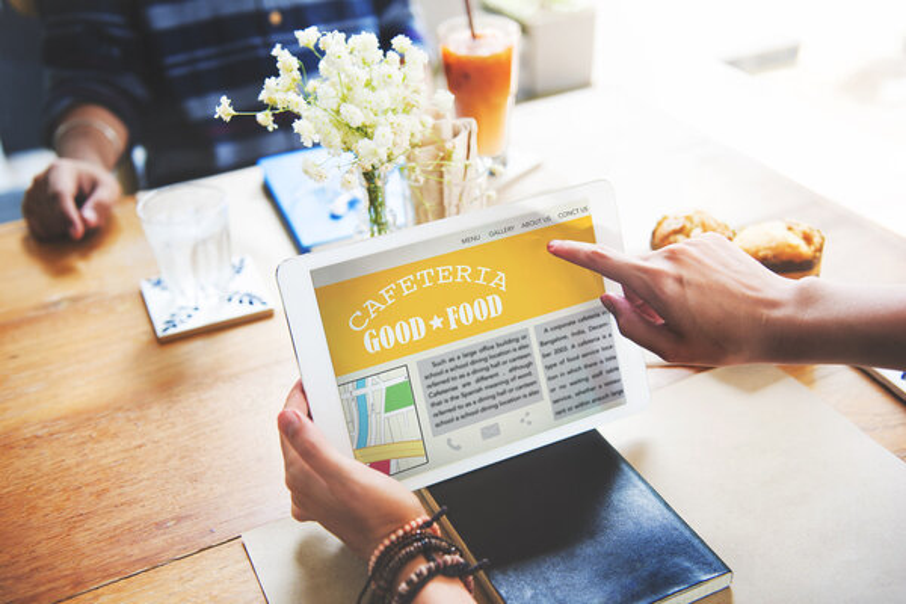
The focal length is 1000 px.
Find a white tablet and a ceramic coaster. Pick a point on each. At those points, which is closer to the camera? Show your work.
White tablet: at (464, 338), depth ≈ 61.4 cm
Ceramic coaster: at (209, 314), depth ≈ 76.3 cm
Compare the depths: 61.4 < 76.3
Closer: white tablet
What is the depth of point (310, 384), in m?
0.592
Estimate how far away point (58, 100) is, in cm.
104.5
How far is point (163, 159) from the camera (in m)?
1.131
